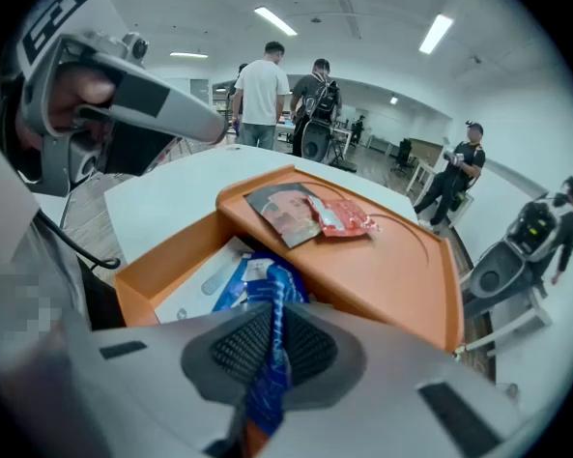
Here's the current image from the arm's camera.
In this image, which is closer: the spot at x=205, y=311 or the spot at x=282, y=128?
spot at x=205, y=311

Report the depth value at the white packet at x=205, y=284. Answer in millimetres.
131

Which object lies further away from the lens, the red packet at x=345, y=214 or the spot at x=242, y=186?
spot at x=242, y=186

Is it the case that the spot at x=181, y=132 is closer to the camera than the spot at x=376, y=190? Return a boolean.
True

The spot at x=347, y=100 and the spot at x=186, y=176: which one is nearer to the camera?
spot at x=186, y=176

